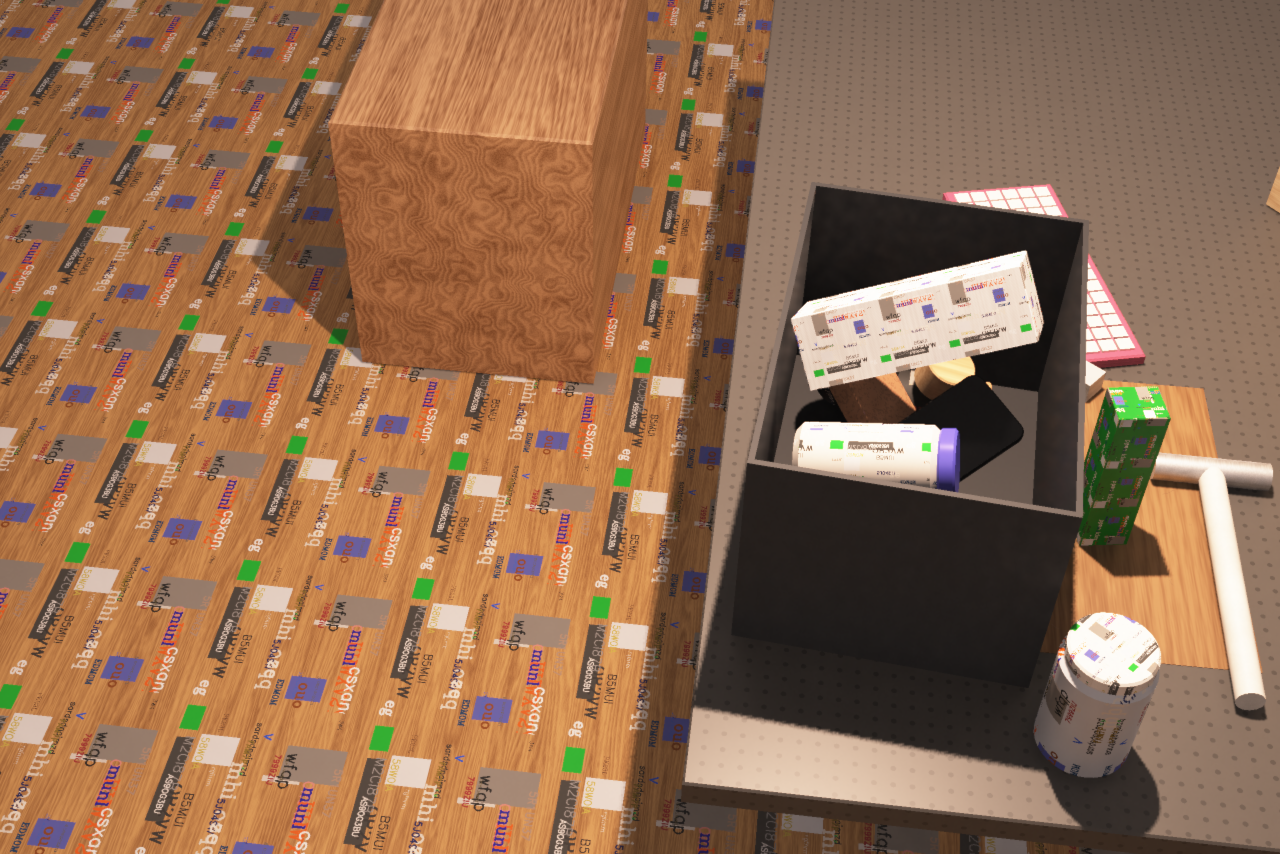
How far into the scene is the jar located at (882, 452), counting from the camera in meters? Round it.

1.3 metres.

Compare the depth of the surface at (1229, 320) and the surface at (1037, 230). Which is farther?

The surface at (1229, 320).

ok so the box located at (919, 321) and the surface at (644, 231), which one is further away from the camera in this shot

The surface at (644, 231).

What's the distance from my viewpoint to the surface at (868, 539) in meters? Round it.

1.3 metres.

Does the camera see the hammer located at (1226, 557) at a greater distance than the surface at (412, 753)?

No.

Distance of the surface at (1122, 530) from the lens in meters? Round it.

1.5 metres.

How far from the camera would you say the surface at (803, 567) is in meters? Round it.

1.3 metres.

